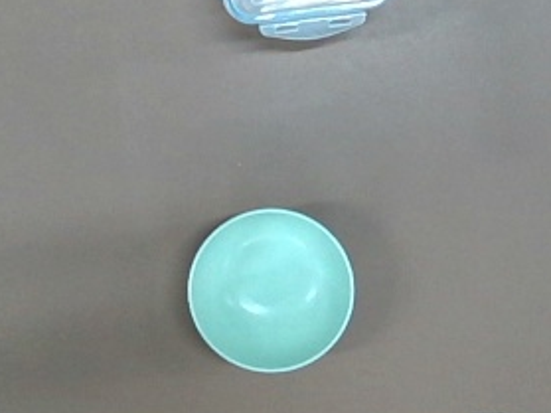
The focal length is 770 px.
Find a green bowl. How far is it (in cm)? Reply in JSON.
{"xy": [271, 277], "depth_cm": 66.3}
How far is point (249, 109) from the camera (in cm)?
65.8
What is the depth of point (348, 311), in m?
0.641
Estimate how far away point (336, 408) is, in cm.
67.5
